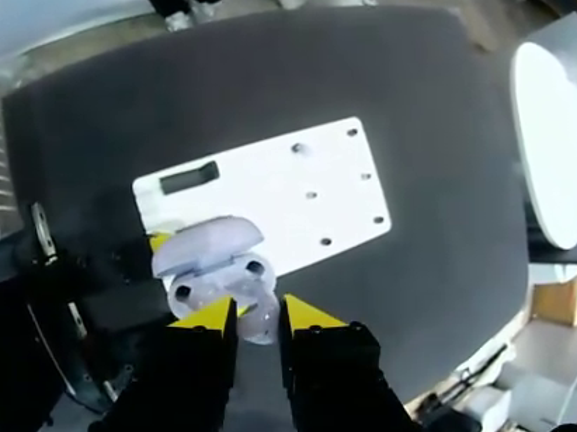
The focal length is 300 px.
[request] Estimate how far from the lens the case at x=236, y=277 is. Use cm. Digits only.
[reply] 12.4
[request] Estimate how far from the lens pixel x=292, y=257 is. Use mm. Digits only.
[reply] 351
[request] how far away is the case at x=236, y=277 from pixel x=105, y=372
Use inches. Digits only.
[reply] 3.7
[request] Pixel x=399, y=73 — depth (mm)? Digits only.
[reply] 394
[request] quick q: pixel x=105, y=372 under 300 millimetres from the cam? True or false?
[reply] true
